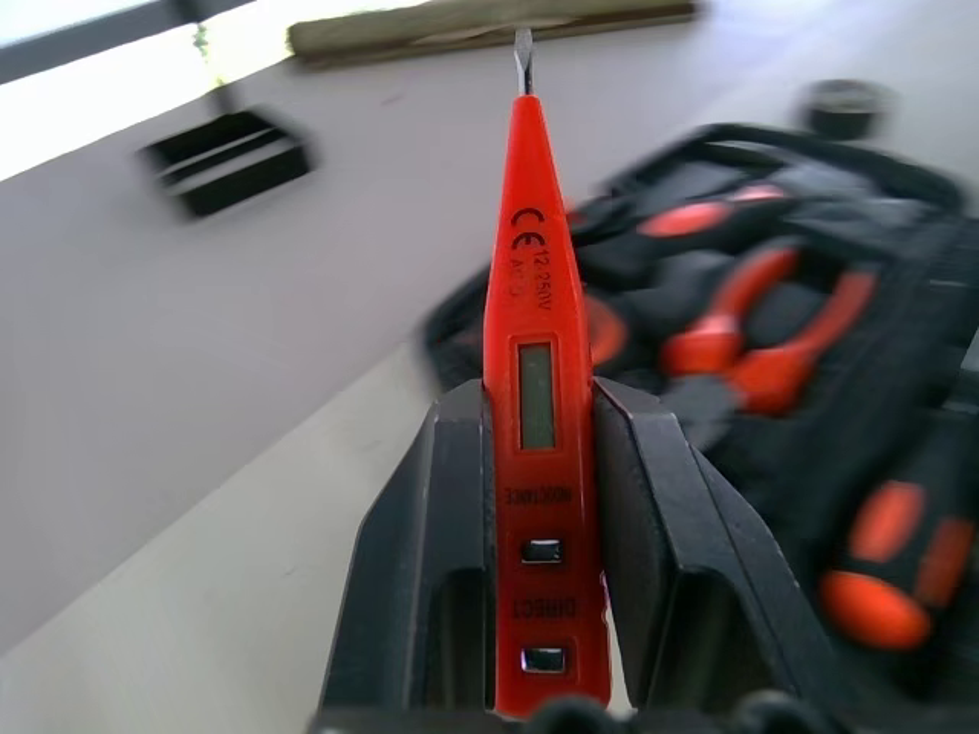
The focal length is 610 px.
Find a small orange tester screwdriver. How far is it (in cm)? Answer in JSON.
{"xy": [552, 635], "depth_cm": 8.2}
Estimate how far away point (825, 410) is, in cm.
18.4
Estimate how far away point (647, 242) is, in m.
0.25
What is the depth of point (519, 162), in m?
0.10
